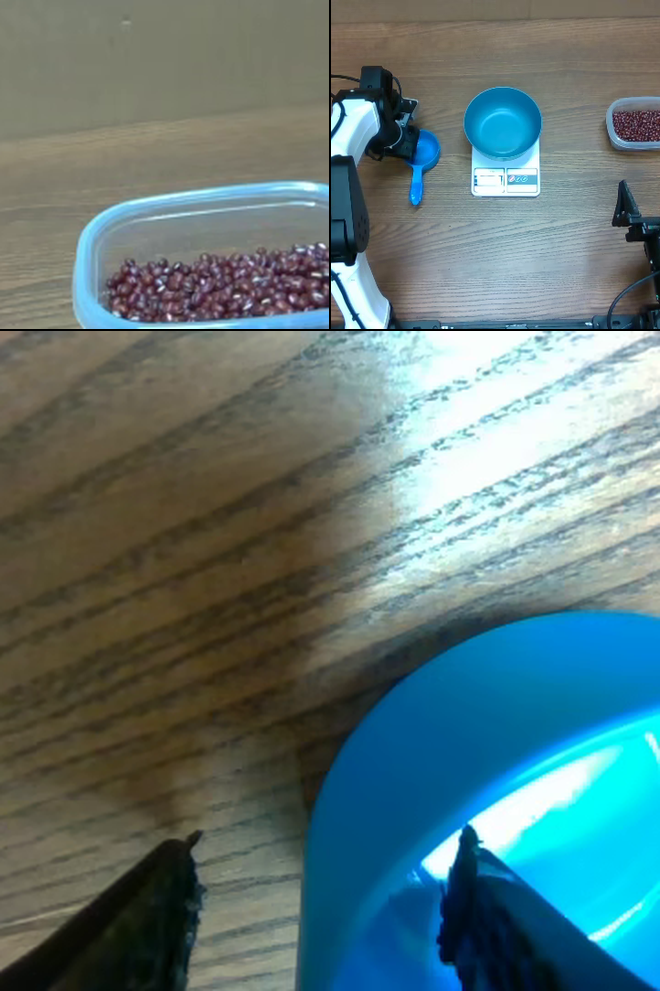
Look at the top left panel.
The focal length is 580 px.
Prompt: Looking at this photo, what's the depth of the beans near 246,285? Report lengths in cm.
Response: 31

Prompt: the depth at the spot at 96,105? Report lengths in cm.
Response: 62

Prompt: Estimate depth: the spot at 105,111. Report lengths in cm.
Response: 63

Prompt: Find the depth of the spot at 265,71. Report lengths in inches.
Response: 25

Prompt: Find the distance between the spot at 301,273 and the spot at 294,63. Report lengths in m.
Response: 0.36

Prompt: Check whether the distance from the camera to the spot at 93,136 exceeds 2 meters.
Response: No.

